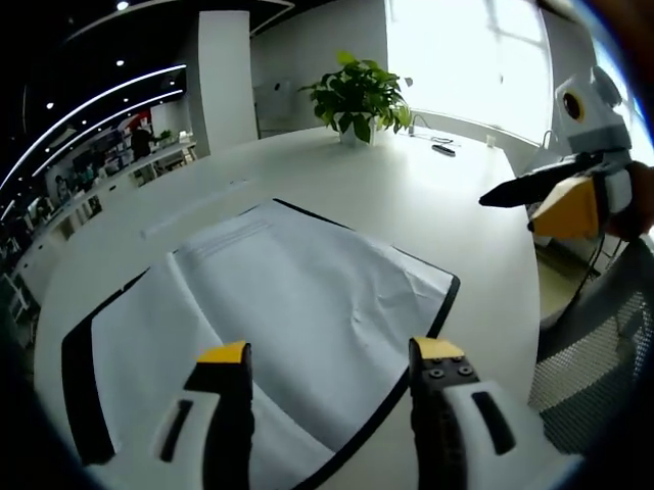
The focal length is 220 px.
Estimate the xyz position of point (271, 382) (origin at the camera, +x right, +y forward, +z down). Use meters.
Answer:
(-0.040, 0.122, 0.095)

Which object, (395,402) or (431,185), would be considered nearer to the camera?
(395,402)

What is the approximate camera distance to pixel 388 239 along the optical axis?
263 mm

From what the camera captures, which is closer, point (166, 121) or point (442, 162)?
point (442, 162)

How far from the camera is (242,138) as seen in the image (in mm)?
2429

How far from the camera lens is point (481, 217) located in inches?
12.01

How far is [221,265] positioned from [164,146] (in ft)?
14.612

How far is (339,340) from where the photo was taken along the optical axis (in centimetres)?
14.8

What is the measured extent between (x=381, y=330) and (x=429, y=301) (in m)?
0.052

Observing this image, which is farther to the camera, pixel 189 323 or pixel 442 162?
pixel 442 162

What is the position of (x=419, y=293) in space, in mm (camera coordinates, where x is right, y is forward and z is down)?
(79, 174, 43)

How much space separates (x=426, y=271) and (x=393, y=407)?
132 millimetres

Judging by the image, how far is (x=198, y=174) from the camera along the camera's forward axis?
1.937ft

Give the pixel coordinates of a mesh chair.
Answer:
(582, 378)

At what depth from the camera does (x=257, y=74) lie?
2.666 metres

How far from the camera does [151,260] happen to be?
245 mm

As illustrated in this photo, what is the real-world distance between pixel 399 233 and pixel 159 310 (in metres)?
0.303

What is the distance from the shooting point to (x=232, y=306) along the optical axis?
0.569 ft
